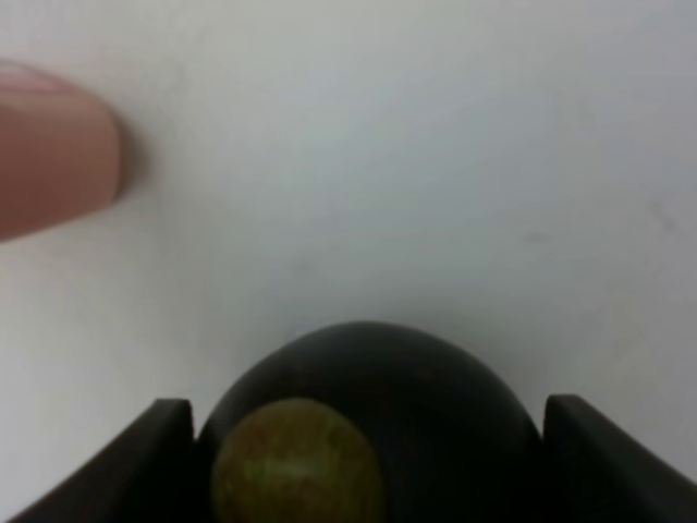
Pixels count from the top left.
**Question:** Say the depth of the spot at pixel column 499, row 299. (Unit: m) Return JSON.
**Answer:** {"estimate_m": 0.151}

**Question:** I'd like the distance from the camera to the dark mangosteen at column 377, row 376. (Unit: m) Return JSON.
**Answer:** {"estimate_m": 0.101}

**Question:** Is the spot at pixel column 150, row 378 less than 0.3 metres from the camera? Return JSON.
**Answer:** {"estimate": true}

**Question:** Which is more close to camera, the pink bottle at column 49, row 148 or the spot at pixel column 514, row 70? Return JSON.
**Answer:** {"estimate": "pink bottle at column 49, row 148"}

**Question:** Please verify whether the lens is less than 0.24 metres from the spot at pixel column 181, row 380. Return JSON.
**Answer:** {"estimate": true}

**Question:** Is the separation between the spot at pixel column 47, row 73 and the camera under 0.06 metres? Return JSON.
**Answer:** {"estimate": false}

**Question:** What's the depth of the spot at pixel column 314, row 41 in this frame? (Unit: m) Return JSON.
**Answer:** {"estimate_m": 0.136}

